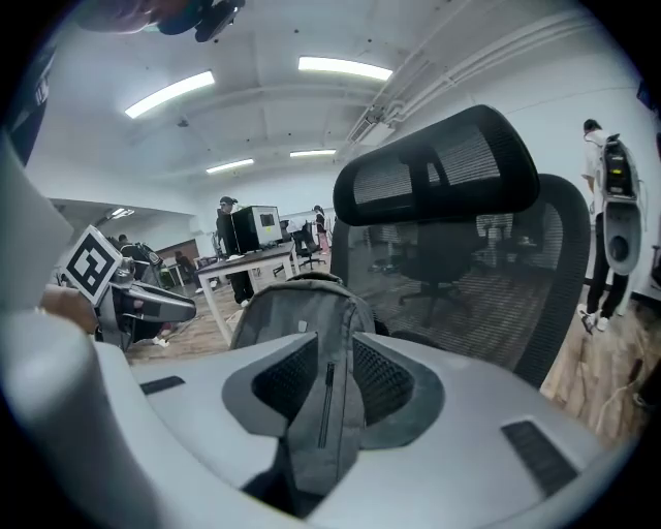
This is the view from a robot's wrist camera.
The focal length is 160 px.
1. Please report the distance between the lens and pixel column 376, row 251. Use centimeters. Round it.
33
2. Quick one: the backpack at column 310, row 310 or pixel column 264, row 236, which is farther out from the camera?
pixel column 264, row 236
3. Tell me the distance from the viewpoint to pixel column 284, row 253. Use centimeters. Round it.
114
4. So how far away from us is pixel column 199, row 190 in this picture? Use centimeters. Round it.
383
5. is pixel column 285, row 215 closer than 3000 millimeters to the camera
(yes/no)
no
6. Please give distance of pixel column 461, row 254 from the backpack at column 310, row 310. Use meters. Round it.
0.29
